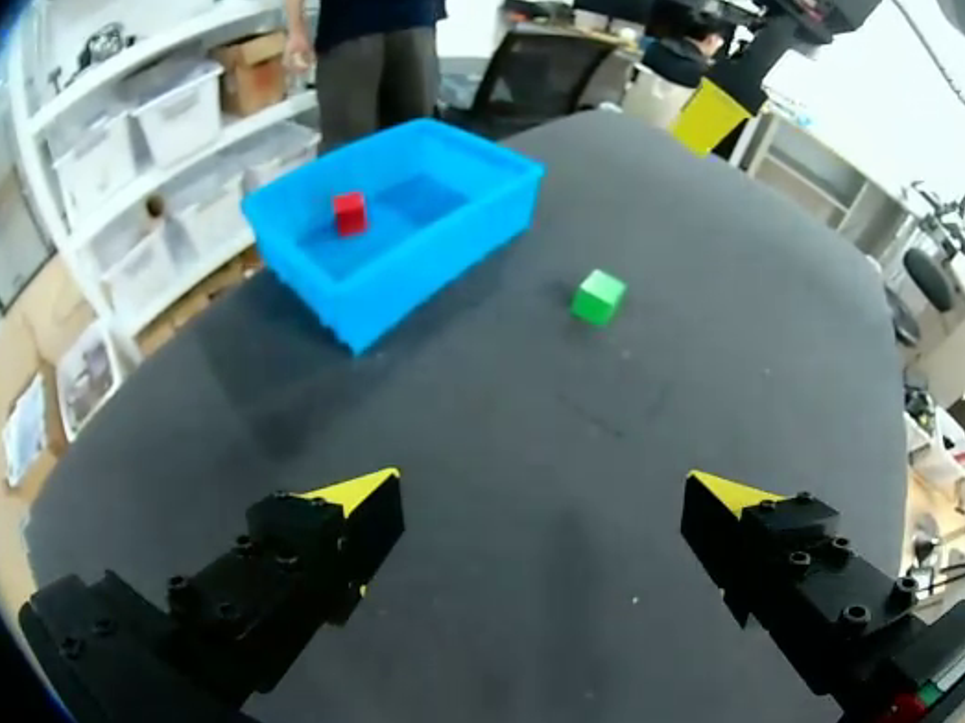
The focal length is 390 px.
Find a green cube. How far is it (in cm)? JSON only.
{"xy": [602, 292], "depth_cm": 30.7}
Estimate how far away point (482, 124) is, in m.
1.095
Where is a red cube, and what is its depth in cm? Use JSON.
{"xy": [347, 205], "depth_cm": 31.2}
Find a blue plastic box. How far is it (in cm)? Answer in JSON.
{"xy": [449, 194], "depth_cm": 39.7}
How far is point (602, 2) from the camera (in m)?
2.095
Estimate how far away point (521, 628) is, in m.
0.167
